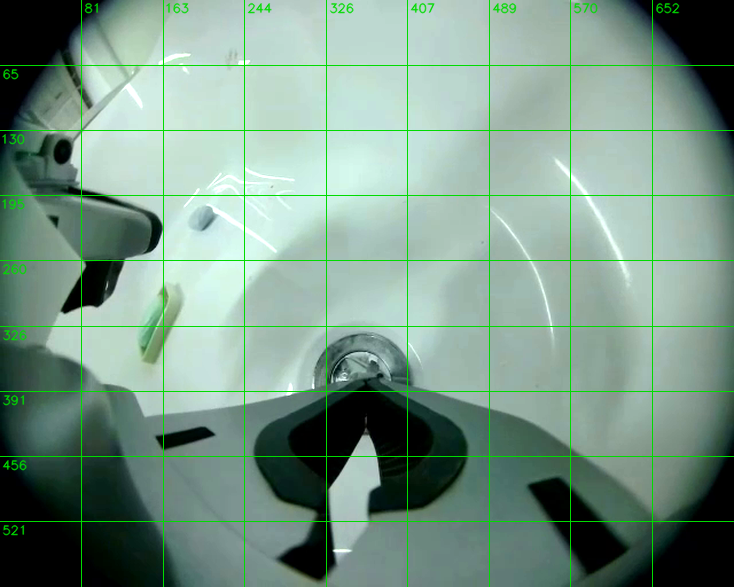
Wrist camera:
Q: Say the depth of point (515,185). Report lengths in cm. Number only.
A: 22.0
